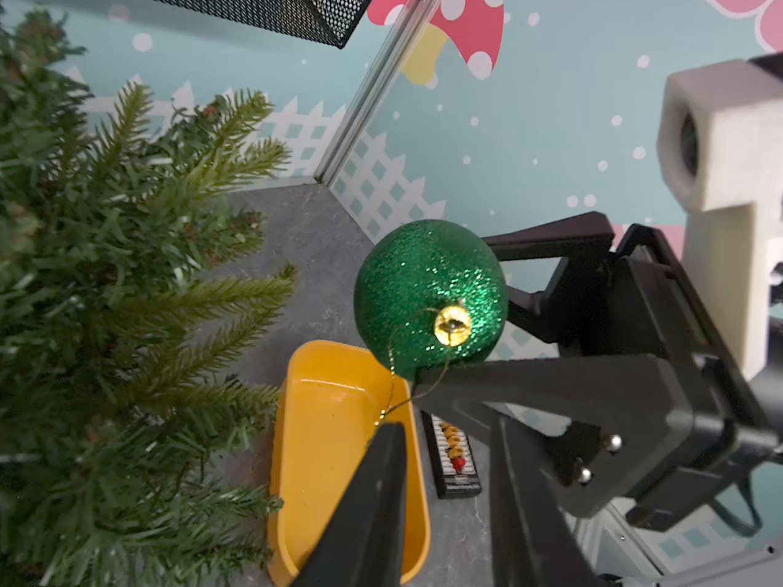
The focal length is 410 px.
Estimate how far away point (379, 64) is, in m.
0.77
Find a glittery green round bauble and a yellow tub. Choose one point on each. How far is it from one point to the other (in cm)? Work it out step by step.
Glittery green round bauble: pixel (432, 266), depth ≈ 13.4 cm
Yellow tub: pixel (333, 402), depth ≈ 55.9 cm
Offset in the image plane ≈ 23.5 cm
Depth offset = 55.9 - 13.4 = 42.5 cm
Distance = √(offset in the image plane² + depth offset²) = √(23.5² + 42.5²) = 48.6 cm
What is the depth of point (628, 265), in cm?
16.3
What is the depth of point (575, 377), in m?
0.12
